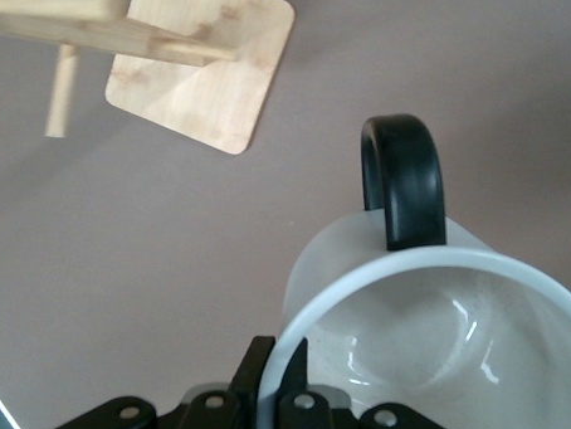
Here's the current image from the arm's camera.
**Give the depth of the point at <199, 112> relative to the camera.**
Roughly 50.0 cm

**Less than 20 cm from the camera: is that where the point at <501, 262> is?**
Yes

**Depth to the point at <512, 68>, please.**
Roughly 45.2 cm

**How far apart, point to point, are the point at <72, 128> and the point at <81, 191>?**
Roughly 7.1 cm

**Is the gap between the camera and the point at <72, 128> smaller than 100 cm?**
Yes

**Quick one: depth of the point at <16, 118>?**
Roughly 55.0 cm

